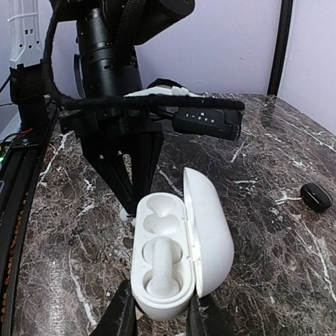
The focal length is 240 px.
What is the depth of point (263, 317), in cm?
18.7
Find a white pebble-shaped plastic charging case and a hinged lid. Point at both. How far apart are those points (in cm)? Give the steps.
White pebble-shaped plastic charging case: at (153, 241), depth ≈ 9.3 cm
Hinged lid: at (213, 231), depth ≈ 8.3 cm
Difference across the image ≈ 2.3 cm
Depth difference = 9.3 − 8.3 = 1.0 cm
Total distance = √(difference across the image² + depth difference²) = √(2.3² + 1.0²) = 2.5 cm
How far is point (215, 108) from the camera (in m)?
0.170
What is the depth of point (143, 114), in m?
0.192
